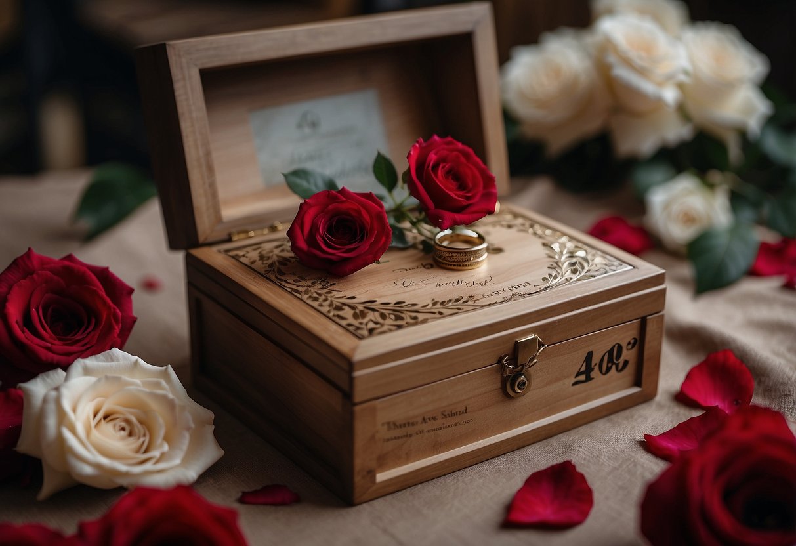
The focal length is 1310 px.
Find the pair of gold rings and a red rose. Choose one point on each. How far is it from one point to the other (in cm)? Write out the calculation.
Pair of gold rings: at (459, 249), depth ≈ 55.6 cm
Red rose: at (340, 231), depth ≈ 54.7 cm
Offset in the image plane ≈ 5.1 cm
Depth offset = 55.6 - 54.7 = 0.9 cm
Distance = √(offset in the image plane² + depth offset²) = √(5.1² + 0.9²) = 5.2 cm
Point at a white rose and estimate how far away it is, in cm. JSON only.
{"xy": [115, 425], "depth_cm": 50.0}
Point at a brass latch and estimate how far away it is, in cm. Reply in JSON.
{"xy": [520, 365], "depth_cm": 53.2}
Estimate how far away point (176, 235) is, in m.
0.589
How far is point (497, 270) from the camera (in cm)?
55.9
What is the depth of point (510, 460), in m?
0.539
